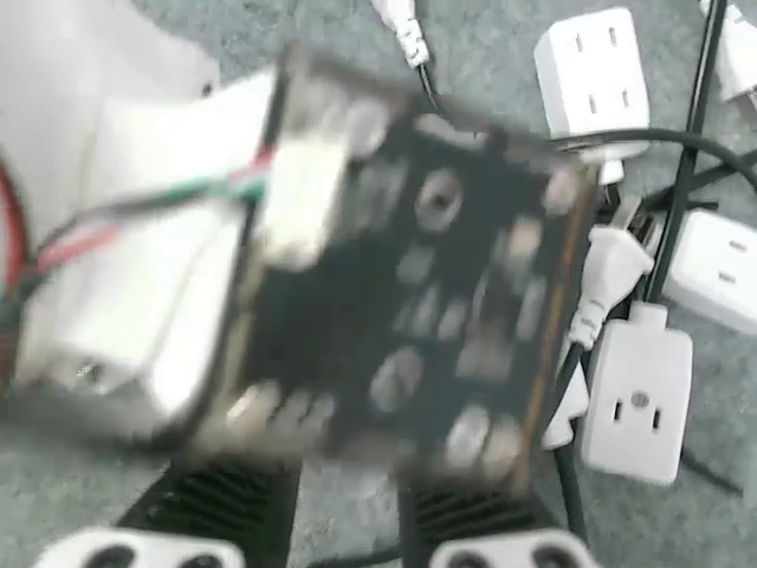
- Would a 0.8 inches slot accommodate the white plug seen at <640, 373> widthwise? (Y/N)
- N.
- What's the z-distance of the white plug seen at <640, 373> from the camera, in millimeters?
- 180 millimeters.
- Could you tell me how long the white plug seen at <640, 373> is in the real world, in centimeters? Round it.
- 6 centimeters.
